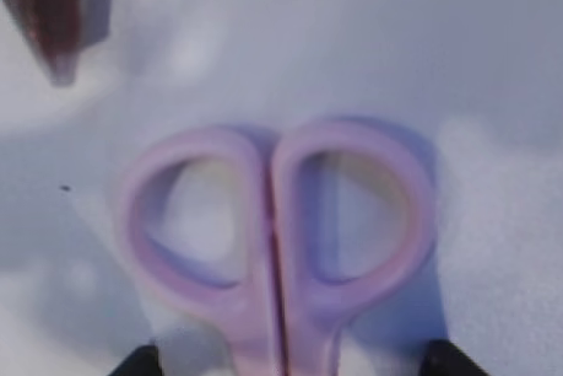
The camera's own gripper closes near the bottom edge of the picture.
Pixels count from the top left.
how far left right up down to get on the pink scissors at pixel (282, 316)
Measure in inches.
Answer: 0.0 in left, then 0.5 in up
